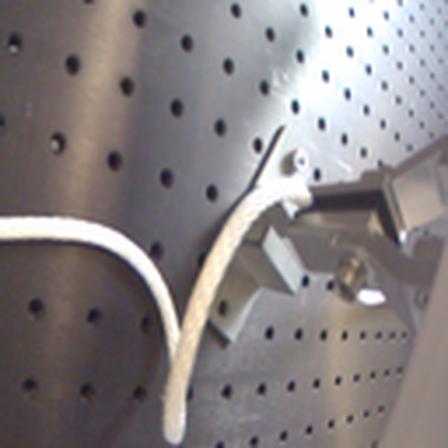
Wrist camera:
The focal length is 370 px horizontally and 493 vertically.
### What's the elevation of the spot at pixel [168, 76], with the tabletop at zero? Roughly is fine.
It's 0 millimeters up.

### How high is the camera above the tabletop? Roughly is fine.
It's 143 millimeters up.

